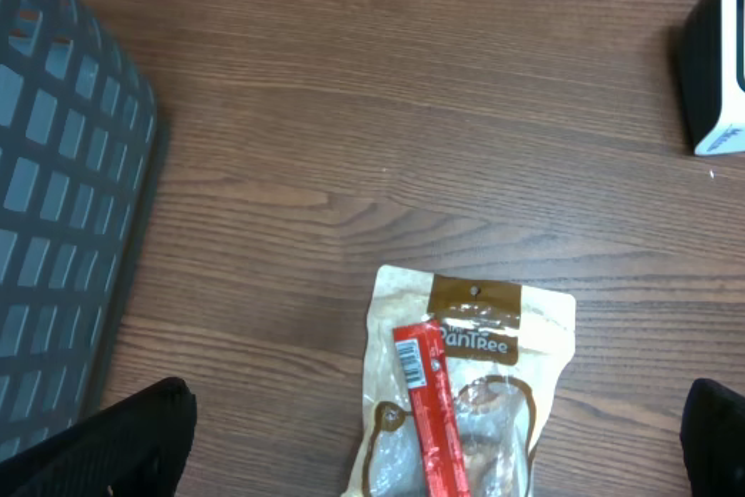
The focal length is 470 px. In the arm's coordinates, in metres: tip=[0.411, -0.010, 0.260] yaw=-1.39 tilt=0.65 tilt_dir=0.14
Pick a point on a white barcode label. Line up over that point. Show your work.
White barcode label: pixel (408, 362)
Where the gripper would land: (418, 355)
Gap right in the image ≈ -0.007 m
Gap up in the image ≈ -0.005 m
Image right, in the arm's axes = (cos(yaw), sin(yaw)) = (cos(-1.39), sin(-1.39)) = (0.180, -0.984)
Image up, in the arm's axes = (-sin(yaw), cos(yaw)) = (0.984, 0.180)
Move = gap right × image right + gap up × image up = -0.007 × (0.180, -0.984) + (-0.005) × (0.984, 0.180) = (-0.006, 0.006) m
Target = tip + move = (0.411, -0.010) + (-0.006, 0.006) = (0.405, -0.004) m
Distance to move = √((-0.006)² + 0.006²) = 0.008 m
Lined up before the move (within 0.02 m)? 0.008 < 0.02, so yes
